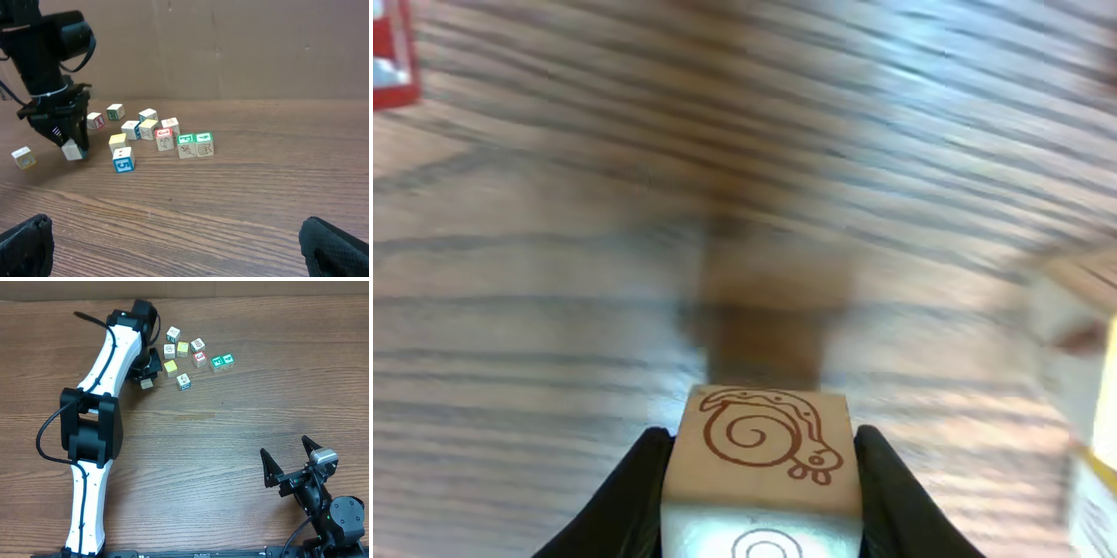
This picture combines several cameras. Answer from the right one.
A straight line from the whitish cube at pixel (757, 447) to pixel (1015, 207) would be 6.9 cm long.
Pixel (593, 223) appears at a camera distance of 10.3 cm.
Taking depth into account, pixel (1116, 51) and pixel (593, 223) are 10.3 cm apart.
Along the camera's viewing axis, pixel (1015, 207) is 10.0 cm out.
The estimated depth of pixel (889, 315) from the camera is 11.0 cm.
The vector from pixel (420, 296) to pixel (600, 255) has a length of 4.2 cm.
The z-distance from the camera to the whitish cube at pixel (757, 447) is 8.3 cm.
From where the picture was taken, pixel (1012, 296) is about 10.8 cm away.
